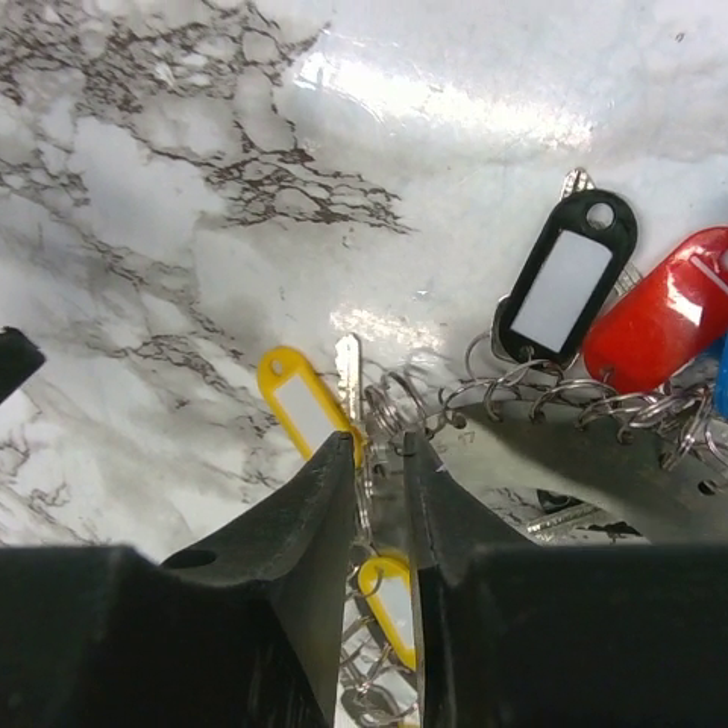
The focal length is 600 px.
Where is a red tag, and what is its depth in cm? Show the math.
Pixel: (678, 310)
Edge pixels: (646, 277), (708, 346)
Size in pixels = √((708 − 646)² + (346 − 277)²) = 93 px
Actual size ≈ 2.2 cm
Depth = focal length × actual size ÷ size in pixels = 600 × 2.2 ÷ 93 = 14.2 cm
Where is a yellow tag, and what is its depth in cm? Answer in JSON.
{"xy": [298, 398], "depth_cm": 19.8}
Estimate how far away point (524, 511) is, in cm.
18.2
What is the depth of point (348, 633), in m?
0.222
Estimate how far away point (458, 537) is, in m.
0.082
